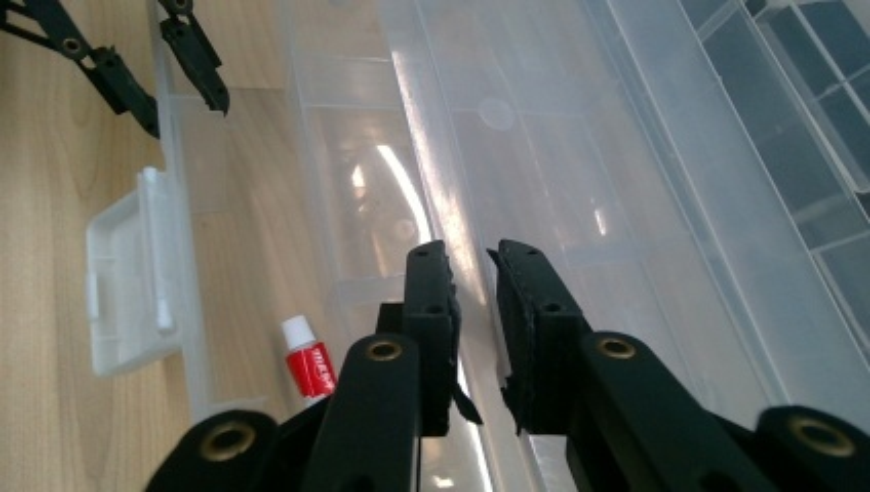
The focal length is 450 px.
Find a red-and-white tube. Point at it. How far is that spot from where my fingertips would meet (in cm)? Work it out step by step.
Where the fingertips would meet: pixel (469, 272), depth ≈ 11.2 cm
Red-and-white tube: pixel (308, 363), depth ≈ 23.1 cm
Forward = object depth - fingertip depth = 23.1 - 11.2 = 11.9 cm
Right of the fingertips ≈ -7.4 cm
Down from the fingertips ≈ 5.5 cm
Straight-line distance = √(forward² + right² + down²) = √(11.9² + (-7.4)² + 5.5²) = 15.1 cm
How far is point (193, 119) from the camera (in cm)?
18.9
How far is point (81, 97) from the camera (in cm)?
26.4
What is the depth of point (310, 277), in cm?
27.2
